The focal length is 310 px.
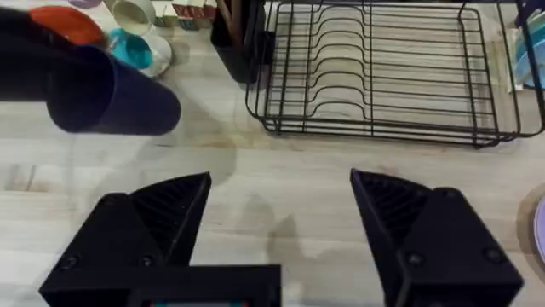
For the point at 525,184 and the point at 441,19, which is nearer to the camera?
the point at 525,184

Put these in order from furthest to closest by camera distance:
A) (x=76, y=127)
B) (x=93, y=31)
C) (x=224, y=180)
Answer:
(x=93, y=31) → (x=224, y=180) → (x=76, y=127)

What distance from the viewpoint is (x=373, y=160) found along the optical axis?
0.496m

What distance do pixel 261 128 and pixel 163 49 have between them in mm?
248

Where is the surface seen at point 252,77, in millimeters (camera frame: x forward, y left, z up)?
(512, 39, 118)

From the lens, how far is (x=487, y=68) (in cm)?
53.3

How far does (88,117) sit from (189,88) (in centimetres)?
32.6

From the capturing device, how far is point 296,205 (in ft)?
1.570

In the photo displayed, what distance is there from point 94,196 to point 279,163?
11.92 inches

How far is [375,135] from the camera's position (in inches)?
20.08

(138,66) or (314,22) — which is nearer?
(138,66)

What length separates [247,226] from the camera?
0.471m

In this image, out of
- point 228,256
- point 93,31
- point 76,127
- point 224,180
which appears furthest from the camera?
point 93,31

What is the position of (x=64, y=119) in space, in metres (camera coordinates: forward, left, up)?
(0.237, 0.161, 0.022)

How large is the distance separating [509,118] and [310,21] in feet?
1.248

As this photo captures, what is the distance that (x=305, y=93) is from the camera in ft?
1.784

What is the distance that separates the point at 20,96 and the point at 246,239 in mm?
330

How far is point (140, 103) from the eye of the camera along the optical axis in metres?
0.275

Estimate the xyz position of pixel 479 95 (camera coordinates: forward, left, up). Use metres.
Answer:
(0.521, -0.340, 0.089)

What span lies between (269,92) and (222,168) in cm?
15.7

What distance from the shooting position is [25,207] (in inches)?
19.76

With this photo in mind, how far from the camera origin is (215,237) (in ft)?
1.536

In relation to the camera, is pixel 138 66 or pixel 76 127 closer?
pixel 76 127
